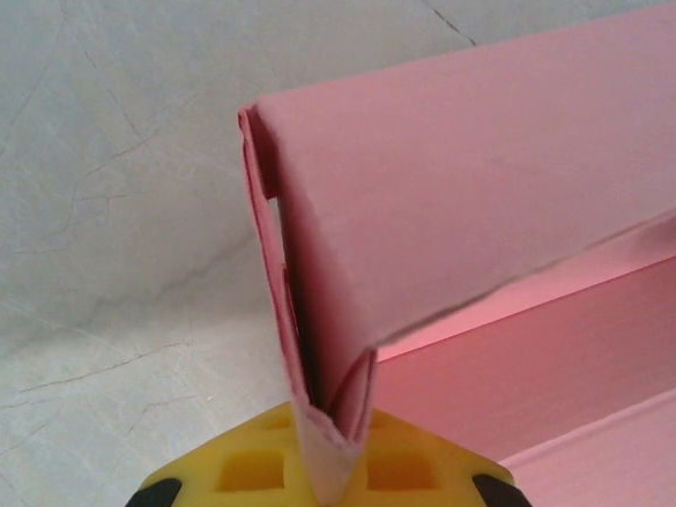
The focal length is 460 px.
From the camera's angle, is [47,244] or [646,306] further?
[646,306]

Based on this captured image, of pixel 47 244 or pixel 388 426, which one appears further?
pixel 47 244

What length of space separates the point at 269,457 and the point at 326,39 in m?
0.115

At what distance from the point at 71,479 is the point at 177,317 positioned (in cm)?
5.4

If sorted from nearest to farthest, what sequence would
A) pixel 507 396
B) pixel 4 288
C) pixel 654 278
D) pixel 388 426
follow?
pixel 388 426, pixel 4 288, pixel 507 396, pixel 654 278

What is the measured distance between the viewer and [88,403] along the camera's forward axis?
122 mm

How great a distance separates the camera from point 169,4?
121 mm

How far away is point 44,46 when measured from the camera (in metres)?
0.114

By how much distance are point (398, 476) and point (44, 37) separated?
13.2cm

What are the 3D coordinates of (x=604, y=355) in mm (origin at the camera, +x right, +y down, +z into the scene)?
(82, 31, 142)

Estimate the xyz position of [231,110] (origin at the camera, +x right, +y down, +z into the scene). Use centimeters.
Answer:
(-3.0, -4.1, 12.8)

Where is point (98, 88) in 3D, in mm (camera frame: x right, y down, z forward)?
(-64, -44, 118)

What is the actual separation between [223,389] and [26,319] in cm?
5.6

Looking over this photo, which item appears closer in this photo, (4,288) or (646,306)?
(4,288)

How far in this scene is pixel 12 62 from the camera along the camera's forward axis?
112 mm

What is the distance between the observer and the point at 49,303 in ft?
0.386

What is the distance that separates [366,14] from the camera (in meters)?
0.137

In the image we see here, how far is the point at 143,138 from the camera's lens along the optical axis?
122 mm

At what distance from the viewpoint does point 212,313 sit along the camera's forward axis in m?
0.130

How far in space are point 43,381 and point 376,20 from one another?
0.141m

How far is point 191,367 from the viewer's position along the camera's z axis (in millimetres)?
129

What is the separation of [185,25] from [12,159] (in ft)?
0.190

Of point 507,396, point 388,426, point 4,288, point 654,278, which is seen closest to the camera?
point 388,426
